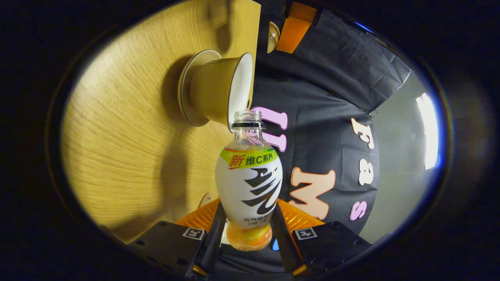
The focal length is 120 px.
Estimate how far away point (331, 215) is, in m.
0.592
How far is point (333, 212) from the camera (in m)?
0.598
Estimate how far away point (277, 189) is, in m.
0.094
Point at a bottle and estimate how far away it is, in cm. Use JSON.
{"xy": [249, 172], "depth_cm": 8.4}
